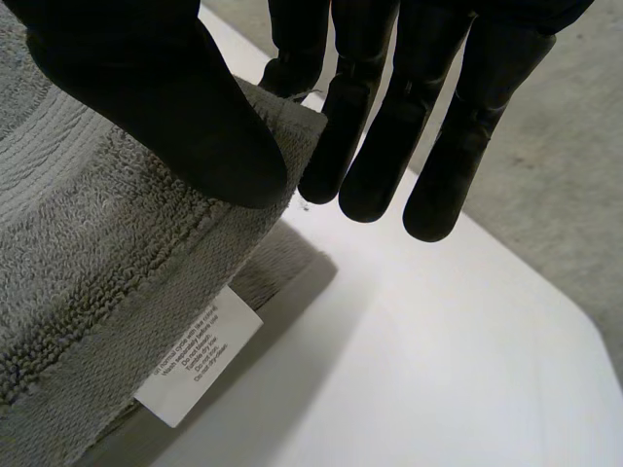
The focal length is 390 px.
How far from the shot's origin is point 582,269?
0.555 m

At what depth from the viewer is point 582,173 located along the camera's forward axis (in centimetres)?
51.8

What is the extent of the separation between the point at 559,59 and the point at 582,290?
1.080ft

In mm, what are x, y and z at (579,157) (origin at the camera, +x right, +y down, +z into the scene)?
(367, -99, 514)

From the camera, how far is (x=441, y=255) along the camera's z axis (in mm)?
454

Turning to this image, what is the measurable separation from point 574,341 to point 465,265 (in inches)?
6.68

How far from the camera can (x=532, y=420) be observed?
0.321 metres

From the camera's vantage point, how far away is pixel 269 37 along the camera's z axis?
2.142 feet

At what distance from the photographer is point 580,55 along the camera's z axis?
47.9cm

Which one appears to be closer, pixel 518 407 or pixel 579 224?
pixel 518 407

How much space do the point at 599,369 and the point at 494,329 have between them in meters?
0.180

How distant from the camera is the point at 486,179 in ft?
1.884

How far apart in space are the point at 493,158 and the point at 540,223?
0.119m

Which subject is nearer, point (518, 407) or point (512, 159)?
point (518, 407)

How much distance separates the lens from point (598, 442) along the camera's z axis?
13.61 inches

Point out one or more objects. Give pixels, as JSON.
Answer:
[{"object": "white care label", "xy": [200, 368]}, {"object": "towel", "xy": [89, 264]}]

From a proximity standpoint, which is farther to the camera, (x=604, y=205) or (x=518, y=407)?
(x=604, y=205)

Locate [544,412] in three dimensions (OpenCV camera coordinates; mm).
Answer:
(210, 161, 336)
